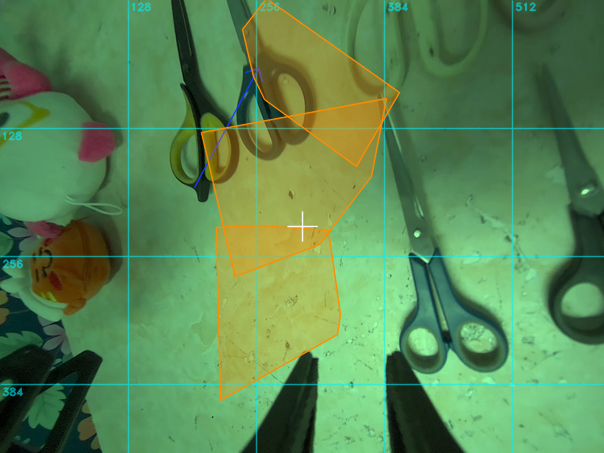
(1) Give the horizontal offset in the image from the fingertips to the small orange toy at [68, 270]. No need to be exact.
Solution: 289 mm left
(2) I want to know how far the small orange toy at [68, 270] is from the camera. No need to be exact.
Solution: 271 mm
